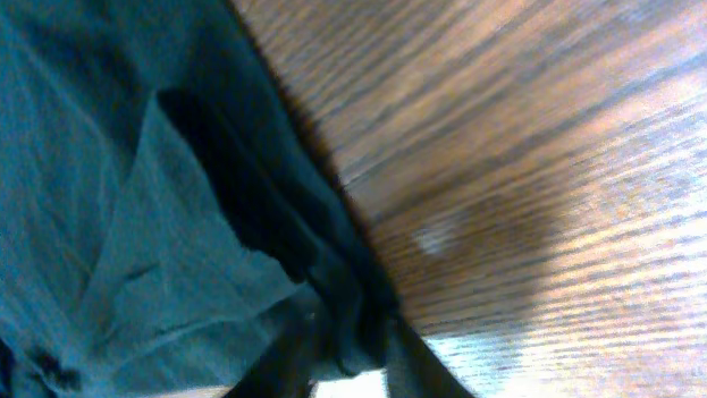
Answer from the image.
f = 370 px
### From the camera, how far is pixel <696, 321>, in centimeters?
6.3cm.

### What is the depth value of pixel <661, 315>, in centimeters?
6.5cm.

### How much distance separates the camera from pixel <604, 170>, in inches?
2.4in.

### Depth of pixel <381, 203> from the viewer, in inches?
3.3in.

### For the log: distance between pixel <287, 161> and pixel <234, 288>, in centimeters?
4.7cm.

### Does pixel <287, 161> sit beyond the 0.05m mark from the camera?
Yes.

